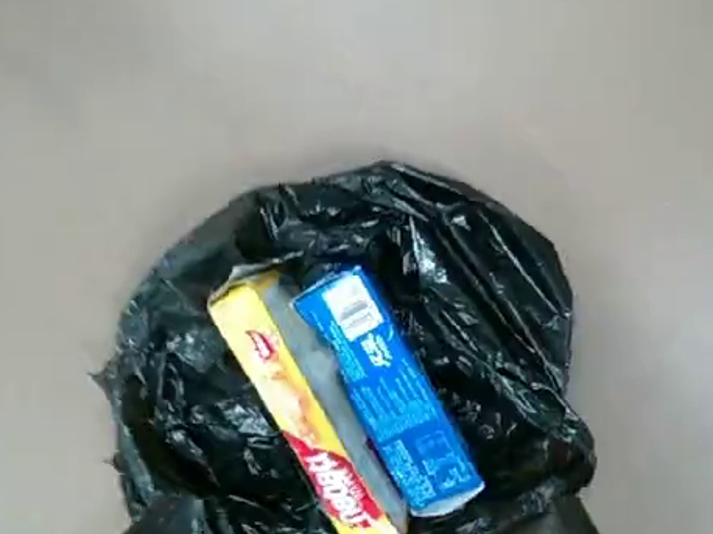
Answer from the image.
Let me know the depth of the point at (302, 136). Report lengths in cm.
43.3
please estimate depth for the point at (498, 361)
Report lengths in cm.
39.5
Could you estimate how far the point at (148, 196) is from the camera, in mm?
459
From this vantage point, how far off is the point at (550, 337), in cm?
39.5
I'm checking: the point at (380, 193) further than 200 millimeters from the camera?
yes
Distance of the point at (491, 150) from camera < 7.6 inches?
no
